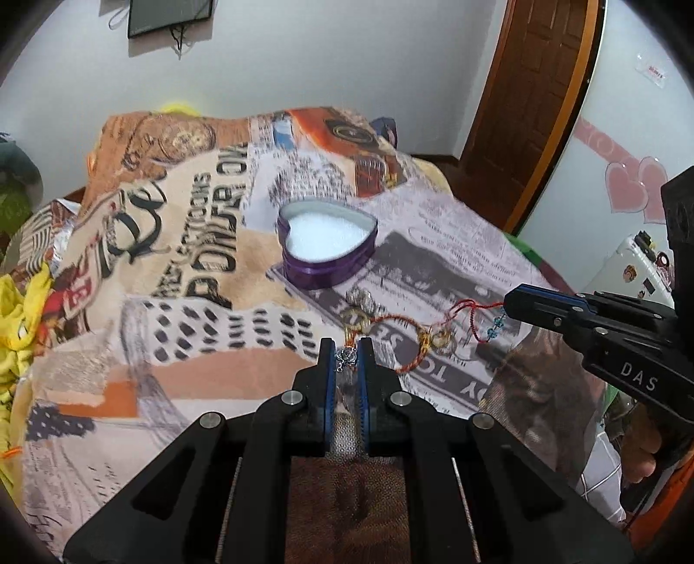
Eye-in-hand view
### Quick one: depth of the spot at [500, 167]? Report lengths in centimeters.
It's about 162.7 centimeters away.

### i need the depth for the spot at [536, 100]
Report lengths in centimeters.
Close to 113.2 centimeters.

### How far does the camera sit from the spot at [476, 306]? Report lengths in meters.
Estimated at 0.223 meters.

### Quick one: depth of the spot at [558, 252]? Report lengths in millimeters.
937 millimeters or so.

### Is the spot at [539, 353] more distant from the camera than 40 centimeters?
No.

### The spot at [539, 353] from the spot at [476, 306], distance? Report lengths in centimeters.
That's roughly 7.7 centimeters.

